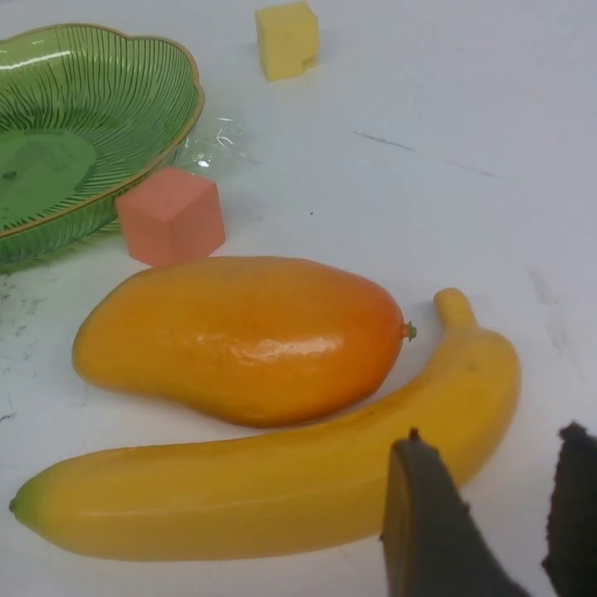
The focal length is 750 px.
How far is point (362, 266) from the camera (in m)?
0.348
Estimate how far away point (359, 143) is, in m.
0.428
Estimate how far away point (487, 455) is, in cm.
24.1
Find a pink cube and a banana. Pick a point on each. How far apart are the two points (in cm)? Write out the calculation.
Pink cube: pixel (169, 210), depth ≈ 34.7 cm
Banana: pixel (275, 494), depth ≈ 22.5 cm
Offset in the image plane ≈ 10.8 cm
Depth offset = 34.7 - 22.5 = 12.2 cm
Straight-line distance = √(offset in the image plane² + depth offset²) = √(10.8² + 12.2²) = 16.3 cm
